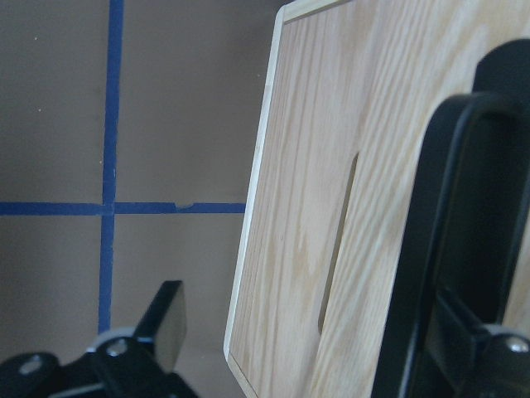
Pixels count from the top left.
I want to know the distance between the gripper fingertips and the handle near (438, 249). (Unit: millimetres)
57 millimetres.
